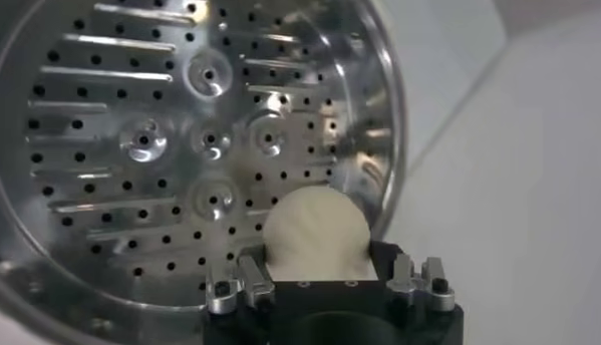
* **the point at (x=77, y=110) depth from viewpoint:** 23 cm
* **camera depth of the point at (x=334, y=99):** 32 cm
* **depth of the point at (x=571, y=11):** 66 cm
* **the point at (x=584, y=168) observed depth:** 45 cm
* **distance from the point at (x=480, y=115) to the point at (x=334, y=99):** 40 cm
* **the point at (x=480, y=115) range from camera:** 59 cm
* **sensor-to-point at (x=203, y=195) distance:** 27 cm
